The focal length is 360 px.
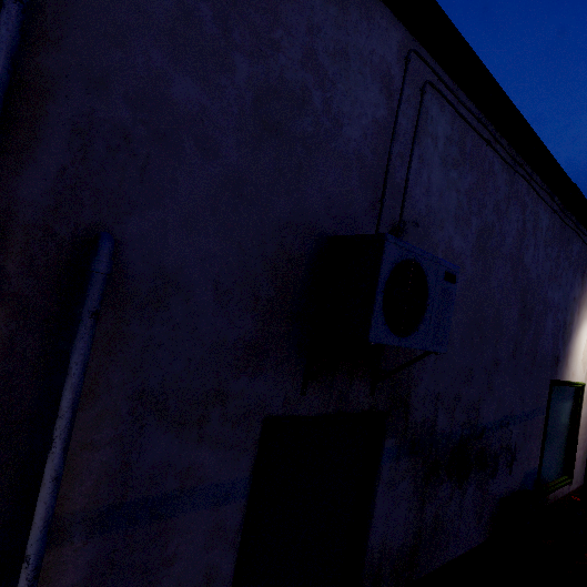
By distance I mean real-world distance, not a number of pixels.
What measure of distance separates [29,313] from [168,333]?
512mm

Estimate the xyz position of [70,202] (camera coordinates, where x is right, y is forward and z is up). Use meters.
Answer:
(-0.81, 1.22, 0.33)

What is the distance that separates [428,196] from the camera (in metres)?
2.75

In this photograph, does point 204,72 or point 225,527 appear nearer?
point 204,72

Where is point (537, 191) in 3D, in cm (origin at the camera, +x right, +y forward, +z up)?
(271, 414, 115)

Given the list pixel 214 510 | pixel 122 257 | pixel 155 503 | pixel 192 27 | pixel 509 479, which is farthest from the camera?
pixel 509 479

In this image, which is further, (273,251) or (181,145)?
(273,251)

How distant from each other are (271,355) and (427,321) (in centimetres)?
91

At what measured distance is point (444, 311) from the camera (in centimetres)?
218

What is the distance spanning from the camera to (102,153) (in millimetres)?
1276

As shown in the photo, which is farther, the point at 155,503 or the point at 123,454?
the point at 155,503

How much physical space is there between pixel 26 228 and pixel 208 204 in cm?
70

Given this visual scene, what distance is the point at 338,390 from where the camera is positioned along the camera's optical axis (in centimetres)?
227

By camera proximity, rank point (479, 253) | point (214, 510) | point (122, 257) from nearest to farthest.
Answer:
point (122, 257) < point (214, 510) < point (479, 253)

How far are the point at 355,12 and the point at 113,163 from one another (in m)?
1.75

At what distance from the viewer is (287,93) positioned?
1810 millimetres

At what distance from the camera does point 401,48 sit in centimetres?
238

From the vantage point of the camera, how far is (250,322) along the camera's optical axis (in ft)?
5.87

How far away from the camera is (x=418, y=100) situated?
256 centimetres

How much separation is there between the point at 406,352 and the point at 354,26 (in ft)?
7.15

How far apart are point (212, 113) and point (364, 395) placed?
193 centimetres

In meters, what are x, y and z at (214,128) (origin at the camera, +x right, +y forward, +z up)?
(-0.36, 1.56, 0.75)

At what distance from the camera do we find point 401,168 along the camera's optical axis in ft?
8.19
